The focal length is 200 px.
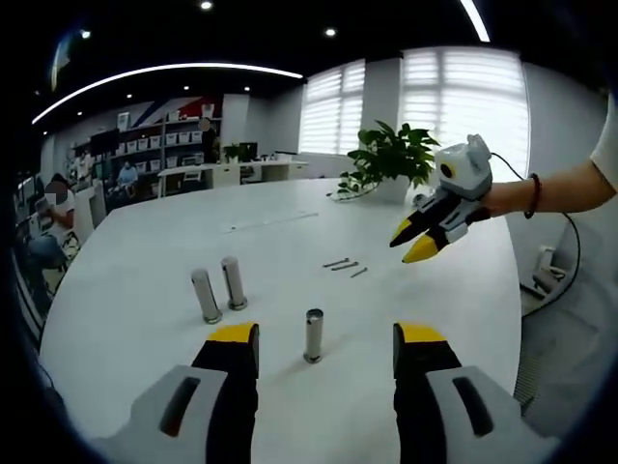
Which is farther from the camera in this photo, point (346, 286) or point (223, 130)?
point (223, 130)

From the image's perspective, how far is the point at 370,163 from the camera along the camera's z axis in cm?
79.9

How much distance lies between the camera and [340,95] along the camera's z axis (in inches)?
119.58

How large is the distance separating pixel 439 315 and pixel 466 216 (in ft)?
0.450

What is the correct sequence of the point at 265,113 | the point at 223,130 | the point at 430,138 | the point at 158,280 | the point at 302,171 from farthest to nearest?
the point at 265,113 → the point at 223,130 → the point at 302,171 → the point at 430,138 → the point at 158,280

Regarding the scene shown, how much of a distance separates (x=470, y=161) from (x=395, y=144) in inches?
26.11

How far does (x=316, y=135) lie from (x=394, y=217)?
364.3cm

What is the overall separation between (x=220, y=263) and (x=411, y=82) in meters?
2.986

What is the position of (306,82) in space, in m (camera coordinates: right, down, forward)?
(-0.355, -3.412, 3.626)

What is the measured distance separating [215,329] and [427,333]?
209 millimetres

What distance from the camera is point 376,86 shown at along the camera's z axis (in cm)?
236.7

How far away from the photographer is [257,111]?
4579 millimetres

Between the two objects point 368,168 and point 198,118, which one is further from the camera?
point 198,118

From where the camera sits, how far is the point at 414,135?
2.356 ft

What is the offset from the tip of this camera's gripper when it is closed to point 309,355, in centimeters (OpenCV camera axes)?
(-1.6, 5.5, 5.5)

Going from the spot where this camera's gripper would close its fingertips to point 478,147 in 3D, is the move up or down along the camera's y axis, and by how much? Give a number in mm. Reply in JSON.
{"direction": "up", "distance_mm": 165}

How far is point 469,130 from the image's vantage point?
5.334ft

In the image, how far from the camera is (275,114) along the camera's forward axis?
4.670m

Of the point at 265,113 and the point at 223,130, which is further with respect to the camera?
the point at 265,113

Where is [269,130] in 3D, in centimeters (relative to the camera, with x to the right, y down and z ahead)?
(-145.7, -292.4, 500.0)

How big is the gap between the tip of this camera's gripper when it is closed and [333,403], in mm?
83

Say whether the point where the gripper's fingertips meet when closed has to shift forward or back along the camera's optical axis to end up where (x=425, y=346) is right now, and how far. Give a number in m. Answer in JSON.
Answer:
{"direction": "back", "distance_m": 0.039}

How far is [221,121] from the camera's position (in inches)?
161.47

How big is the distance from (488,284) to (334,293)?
307mm

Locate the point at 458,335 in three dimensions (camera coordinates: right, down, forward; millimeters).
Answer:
(171, 126, 193)

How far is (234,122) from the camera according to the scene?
14.136ft

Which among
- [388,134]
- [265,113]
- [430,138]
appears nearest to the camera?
[430,138]
